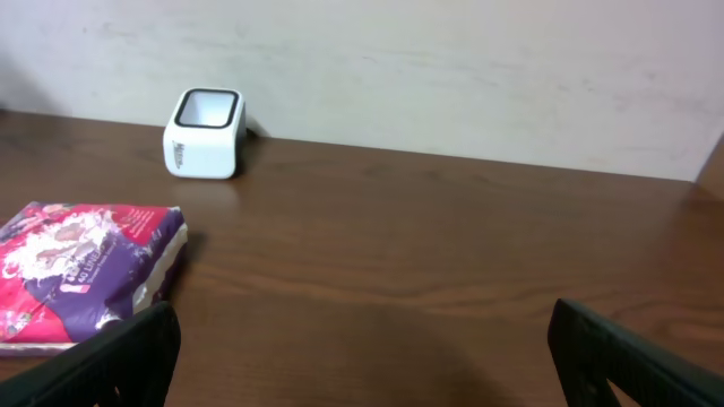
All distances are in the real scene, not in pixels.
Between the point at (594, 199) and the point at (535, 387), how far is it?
About 35.0 centimeters
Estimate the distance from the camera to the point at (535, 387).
About 26.1 centimeters
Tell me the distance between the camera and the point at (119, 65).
About 55.8 centimeters
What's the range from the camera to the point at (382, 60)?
About 53.4 centimeters
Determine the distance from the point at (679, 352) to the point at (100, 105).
About 79.7 centimeters
